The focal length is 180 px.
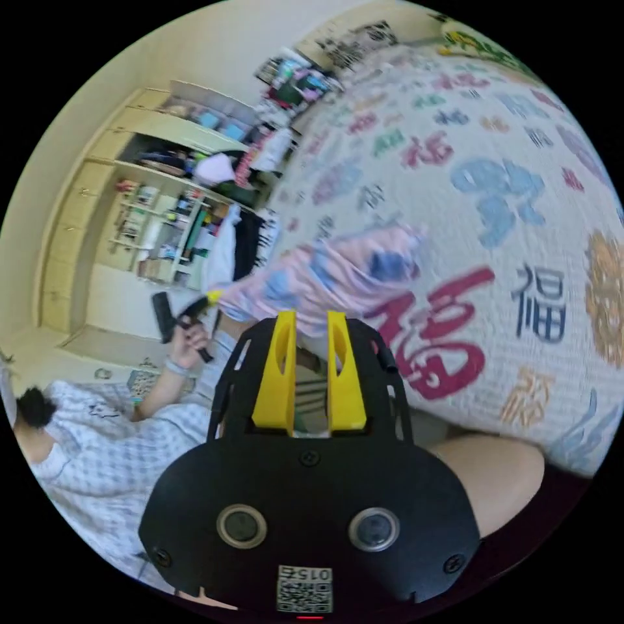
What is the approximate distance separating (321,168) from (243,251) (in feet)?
1.175

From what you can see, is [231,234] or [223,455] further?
[231,234]

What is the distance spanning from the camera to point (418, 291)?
20.1 cm

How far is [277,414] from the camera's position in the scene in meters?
0.061

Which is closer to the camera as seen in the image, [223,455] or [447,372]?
[223,455]

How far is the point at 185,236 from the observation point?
5.099ft

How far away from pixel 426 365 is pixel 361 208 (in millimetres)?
282

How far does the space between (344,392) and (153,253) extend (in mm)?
2561

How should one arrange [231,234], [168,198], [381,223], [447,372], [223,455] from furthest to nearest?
[168,198]
[231,234]
[381,223]
[447,372]
[223,455]

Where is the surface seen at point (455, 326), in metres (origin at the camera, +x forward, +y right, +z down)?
(0.161, 0.154, 0.011)

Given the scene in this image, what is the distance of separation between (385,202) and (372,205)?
2.7cm

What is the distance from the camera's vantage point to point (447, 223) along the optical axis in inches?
6.95

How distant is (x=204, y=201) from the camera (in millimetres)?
1609

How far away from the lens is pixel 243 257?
538mm

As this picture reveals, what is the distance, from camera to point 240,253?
531 millimetres

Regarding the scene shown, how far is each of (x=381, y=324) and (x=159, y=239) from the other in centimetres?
254.2

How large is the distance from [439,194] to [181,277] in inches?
88.02

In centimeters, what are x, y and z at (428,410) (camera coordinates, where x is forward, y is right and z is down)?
(17.6, 13.8, 11.2)

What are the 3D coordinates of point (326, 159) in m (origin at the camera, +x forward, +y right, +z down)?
(0.443, 0.043, -0.484)

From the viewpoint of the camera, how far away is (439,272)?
0.600 feet

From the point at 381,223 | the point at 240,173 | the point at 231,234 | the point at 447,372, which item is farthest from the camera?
the point at 240,173

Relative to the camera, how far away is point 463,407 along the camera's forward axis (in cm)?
13.8

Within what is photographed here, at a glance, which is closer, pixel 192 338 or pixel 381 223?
pixel 381 223
